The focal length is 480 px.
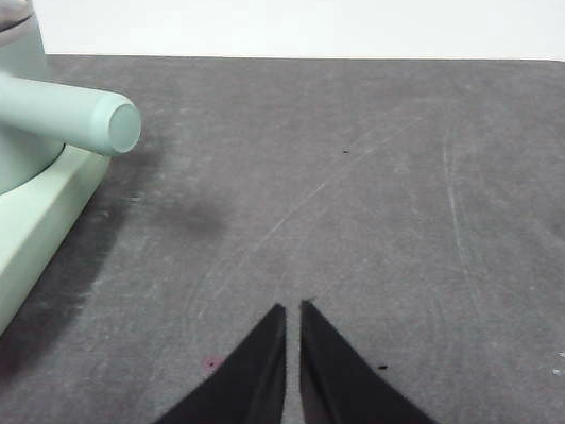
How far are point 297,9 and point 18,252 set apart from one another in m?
0.522

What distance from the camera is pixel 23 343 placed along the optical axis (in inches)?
10.35

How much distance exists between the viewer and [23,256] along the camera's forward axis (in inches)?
9.86

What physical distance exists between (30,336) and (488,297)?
0.266 metres

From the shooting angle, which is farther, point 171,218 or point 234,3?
point 234,3

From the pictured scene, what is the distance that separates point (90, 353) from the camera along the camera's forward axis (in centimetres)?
25.8

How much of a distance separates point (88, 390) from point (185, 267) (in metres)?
0.097

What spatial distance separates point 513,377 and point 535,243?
126mm

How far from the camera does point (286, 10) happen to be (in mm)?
650

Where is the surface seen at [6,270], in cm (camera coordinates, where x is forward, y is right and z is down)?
(23.7, -13.4, 2.8)

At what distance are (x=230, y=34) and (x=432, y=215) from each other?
0.436 meters

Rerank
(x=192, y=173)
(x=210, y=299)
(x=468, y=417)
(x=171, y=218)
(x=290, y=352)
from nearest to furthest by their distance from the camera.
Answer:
(x=468, y=417)
(x=290, y=352)
(x=210, y=299)
(x=171, y=218)
(x=192, y=173)

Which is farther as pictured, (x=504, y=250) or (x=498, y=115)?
(x=498, y=115)

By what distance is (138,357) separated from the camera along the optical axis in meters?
0.256

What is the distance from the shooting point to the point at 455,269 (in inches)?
12.41

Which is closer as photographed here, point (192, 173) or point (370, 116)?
point (192, 173)

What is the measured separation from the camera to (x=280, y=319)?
0.361ft

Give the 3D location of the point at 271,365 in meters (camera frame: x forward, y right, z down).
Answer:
(0.091, -0.002, 0.029)

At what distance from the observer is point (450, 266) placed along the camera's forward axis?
318mm

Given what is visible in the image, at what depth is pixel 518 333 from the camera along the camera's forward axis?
0.271 metres

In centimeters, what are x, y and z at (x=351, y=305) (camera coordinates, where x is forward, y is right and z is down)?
(28.8, 4.1, 5.6)

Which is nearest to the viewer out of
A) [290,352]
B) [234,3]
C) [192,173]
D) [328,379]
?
[328,379]

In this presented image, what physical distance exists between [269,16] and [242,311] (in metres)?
0.495
